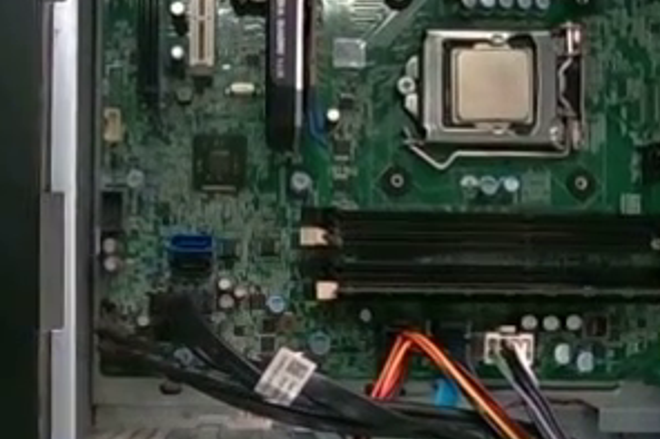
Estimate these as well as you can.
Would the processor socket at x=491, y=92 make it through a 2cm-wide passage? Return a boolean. False
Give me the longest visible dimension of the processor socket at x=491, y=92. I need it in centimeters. 7cm
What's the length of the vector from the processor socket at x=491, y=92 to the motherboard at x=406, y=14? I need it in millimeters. 47mm
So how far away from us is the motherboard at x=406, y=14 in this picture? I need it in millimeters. 355mm
